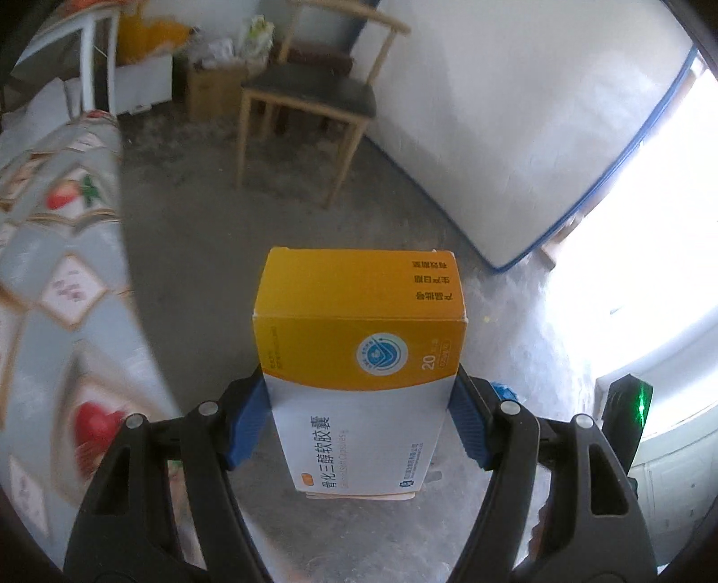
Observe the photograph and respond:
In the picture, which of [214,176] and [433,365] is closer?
[433,365]

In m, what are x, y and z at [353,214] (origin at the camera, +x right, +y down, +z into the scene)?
(-0.028, -0.267, 1.012)

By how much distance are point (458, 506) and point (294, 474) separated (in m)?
0.76

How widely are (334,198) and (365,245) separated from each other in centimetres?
20.5

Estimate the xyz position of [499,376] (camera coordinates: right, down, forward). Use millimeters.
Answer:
(491, 324, 853)

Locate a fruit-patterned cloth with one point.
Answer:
[54, 251]

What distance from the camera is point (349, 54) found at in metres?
1.20

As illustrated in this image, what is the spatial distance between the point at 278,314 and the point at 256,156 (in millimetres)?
1146

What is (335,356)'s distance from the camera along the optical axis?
3.44 inches

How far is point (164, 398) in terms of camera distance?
0.48 metres

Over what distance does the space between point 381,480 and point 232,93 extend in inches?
59.30

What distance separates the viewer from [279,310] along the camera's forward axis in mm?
84

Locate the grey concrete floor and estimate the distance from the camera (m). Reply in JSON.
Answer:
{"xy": [234, 215], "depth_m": 0.814}

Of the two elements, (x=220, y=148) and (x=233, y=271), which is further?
(x=220, y=148)

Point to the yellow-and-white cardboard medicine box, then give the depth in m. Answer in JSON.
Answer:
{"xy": [359, 354], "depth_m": 0.087}

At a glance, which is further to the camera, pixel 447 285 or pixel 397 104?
pixel 397 104

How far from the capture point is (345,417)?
0.318 ft

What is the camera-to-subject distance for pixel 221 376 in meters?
0.56

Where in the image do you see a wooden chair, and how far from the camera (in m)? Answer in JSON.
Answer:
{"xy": [310, 94], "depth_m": 0.626}

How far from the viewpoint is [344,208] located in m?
1.01

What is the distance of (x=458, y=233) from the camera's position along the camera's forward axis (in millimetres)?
1206
